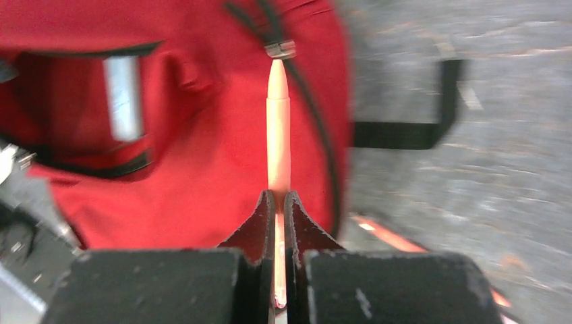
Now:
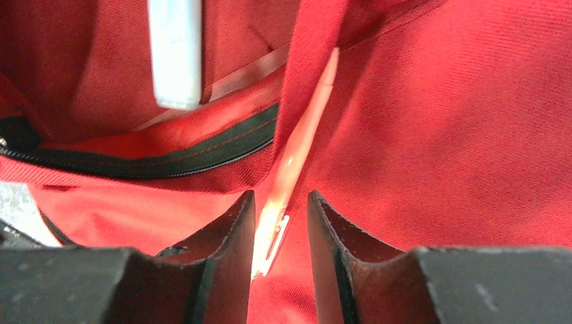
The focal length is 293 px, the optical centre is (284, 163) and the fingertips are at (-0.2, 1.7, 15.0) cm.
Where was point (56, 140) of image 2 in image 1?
[61, 158]
